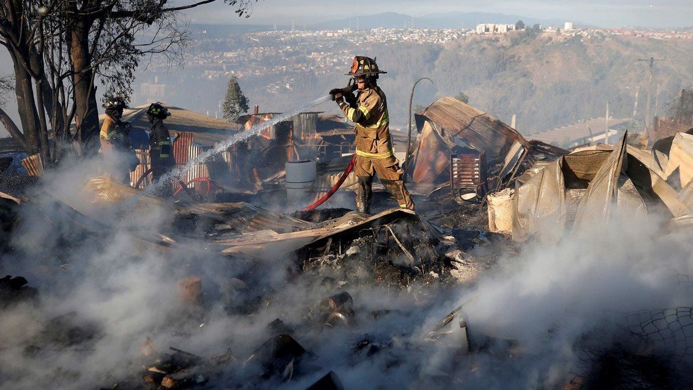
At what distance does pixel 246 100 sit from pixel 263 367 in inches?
1256

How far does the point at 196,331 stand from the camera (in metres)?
4.17

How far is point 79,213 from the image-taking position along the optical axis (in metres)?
5.21

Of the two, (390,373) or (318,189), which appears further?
(318,189)

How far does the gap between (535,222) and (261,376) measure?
3.54 m

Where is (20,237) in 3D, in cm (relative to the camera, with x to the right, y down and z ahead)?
(-278, 36, 485)

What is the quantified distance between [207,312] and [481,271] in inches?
98.9

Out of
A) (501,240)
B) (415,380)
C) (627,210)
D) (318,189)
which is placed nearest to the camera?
(415,380)

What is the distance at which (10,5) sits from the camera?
26.5ft

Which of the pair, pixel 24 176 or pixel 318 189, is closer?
pixel 24 176

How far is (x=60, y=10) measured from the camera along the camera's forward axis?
8492 millimetres

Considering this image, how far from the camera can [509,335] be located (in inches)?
153

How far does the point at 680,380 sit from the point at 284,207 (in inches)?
249

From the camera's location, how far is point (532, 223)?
592 centimetres

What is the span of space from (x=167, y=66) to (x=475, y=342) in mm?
10076

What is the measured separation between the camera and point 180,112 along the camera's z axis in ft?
86.2

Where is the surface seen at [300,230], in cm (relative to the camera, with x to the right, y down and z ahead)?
(-47, 37, 592)

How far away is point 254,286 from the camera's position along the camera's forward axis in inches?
200

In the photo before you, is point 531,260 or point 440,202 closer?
point 531,260

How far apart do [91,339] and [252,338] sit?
3.54 feet

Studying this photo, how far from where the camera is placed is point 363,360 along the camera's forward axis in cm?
373

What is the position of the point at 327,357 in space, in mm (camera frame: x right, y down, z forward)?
(-124, 1076, 3779)

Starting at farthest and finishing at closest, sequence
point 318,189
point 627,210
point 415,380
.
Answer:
point 318,189 > point 627,210 > point 415,380
